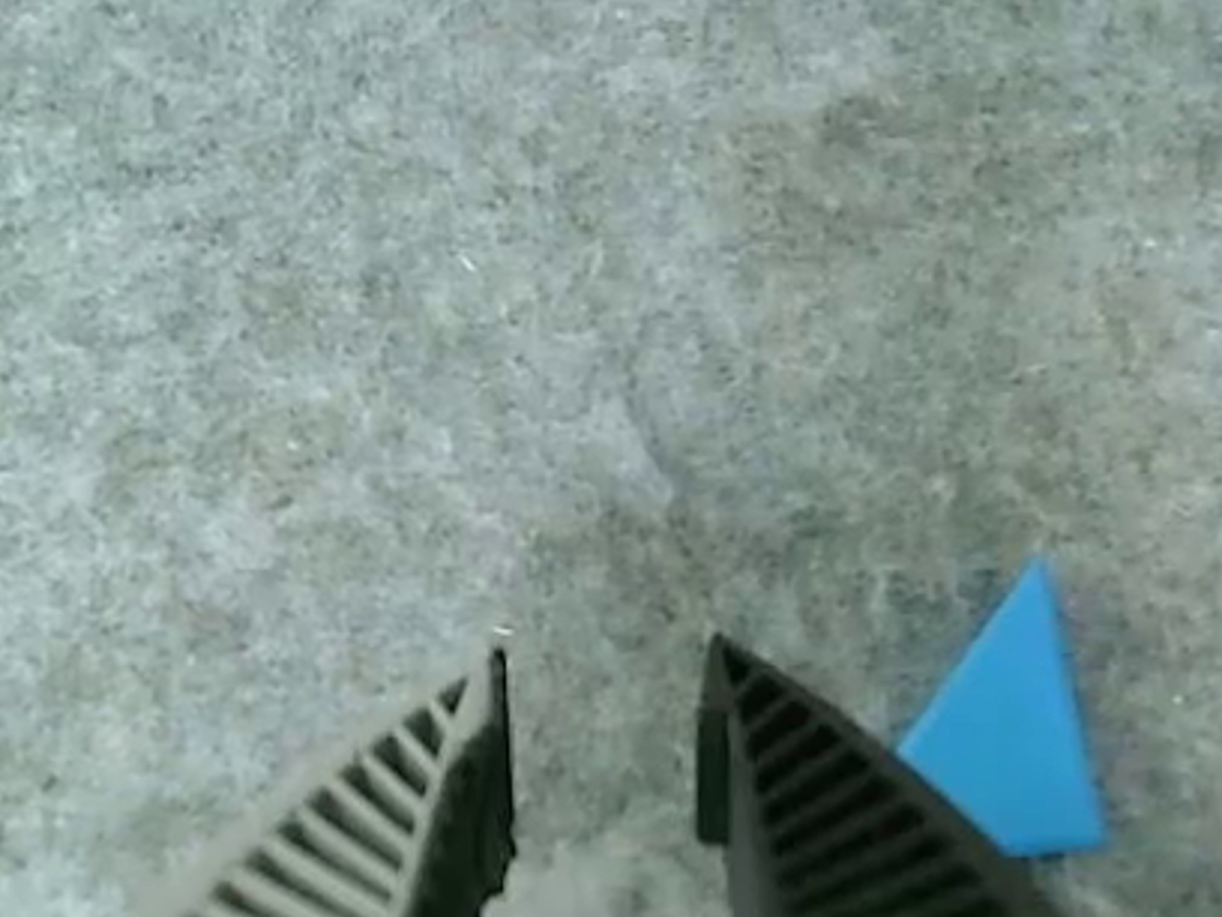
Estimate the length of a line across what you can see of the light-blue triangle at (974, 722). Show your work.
Physical span ≈ 2.1 cm
Edges: (905, 737), (1075, 701)
Span in the image = √((1075 − 905)² + (737 − 701)²) = 174 px
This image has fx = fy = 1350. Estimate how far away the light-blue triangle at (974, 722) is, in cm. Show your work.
Distance = focal length × physical span / span in the image = 1350 × 2.1 / 174 = 16.3 cm
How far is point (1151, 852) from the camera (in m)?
0.17
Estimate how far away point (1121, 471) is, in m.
0.18
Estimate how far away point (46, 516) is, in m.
0.19
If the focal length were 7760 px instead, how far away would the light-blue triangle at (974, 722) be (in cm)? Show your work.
Distance = focal length × physical span / span in the image = 7760 × 2.1 / 174 = 93.7 cm
